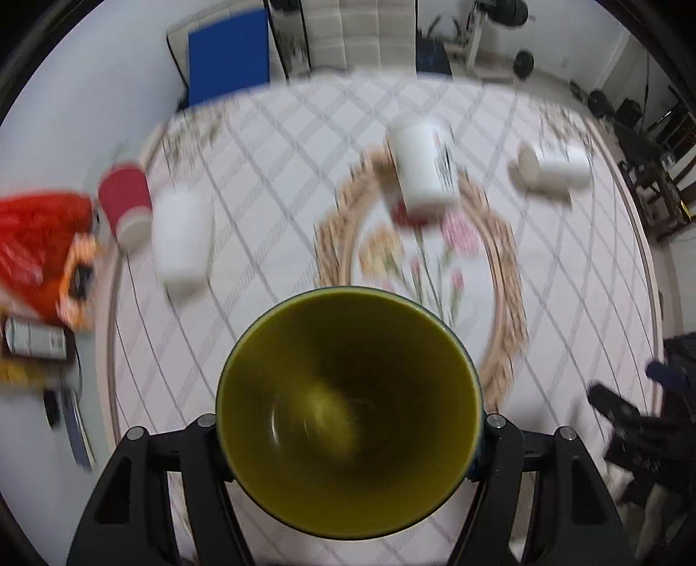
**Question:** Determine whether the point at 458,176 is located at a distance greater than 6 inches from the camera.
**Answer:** yes

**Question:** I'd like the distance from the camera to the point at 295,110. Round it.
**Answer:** 0.32 metres

